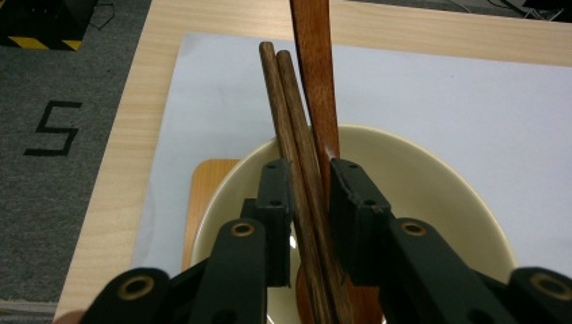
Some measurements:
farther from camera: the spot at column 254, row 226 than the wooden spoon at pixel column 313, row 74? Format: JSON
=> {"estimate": false}
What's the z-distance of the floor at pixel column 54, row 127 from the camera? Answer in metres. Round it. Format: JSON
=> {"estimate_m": 0.90}
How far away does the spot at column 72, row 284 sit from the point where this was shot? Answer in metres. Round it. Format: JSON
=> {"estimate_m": 0.17}
